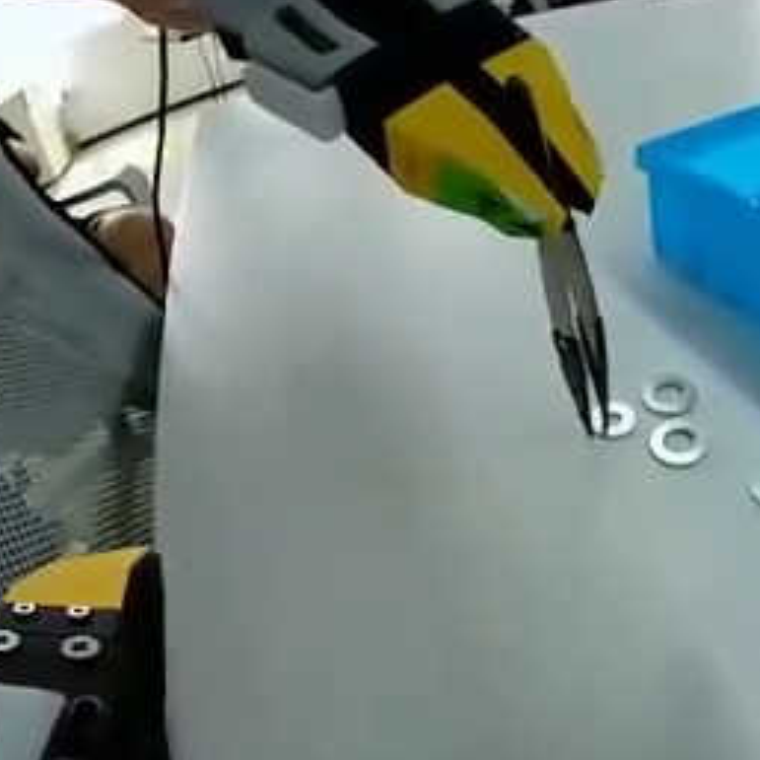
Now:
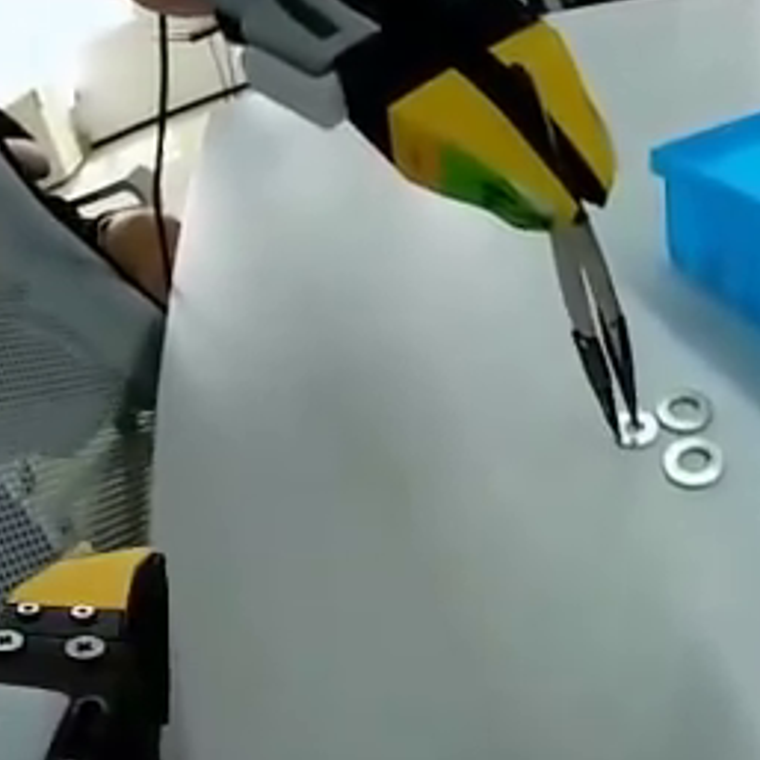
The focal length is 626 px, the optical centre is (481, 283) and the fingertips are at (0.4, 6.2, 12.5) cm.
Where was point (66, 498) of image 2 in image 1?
[67, 489]
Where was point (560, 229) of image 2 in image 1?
[548, 236]
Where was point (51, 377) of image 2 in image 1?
[51, 371]
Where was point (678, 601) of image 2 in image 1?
[664, 585]
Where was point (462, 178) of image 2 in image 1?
[456, 189]
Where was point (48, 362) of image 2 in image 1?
[47, 357]
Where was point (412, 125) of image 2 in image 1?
[408, 138]
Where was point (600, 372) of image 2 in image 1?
[576, 371]
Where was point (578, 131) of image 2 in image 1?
[566, 143]
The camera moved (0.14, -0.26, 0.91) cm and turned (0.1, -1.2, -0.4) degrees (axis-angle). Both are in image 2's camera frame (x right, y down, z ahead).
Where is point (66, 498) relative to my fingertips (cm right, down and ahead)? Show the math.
In image 1: (67, 489)
Lens distortion: too large to triangulate
Depth ≈ 20.4 cm
Right of the camera ≈ -17.0 cm
Down from the camera ≈ 8.8 cm
Offset = (right, down, depth) - fingertips = (-17.0, 8.8, 20.4) - (0.4, 6.2, 12.5) = (-17.4, 2.6, 7.9) cm
If I closed now, would that point be between the fingertips? no
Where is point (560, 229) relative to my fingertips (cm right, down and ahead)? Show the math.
In image 1: (548, 236)
Lens distortion: small
Without the rotation = (548, 236) rotated by (-0.1, 1.2, 0.4) degrees = (562, 237)
Disparity in y = 237 - 229 = 8 px, too small to triangulate
Depth ≈ 14.7 cm
Right of the camera = (x - centre x) · depth / focal length = (560 - 481) · 14.7 / 626 = 1.9 cm
Down from the camera = (y - centre y) · depth / focal length = (229 - 283) · 14.7 / 626 = -1.3 cm
Offset = (right, down, depth) - fingertips = (1.9, -1.3, 14.7) - (0.4, 6.2, 12.5) = (1.5, -7.5, 2.2) cm
If I closed now, would that point be between the fingertips? no
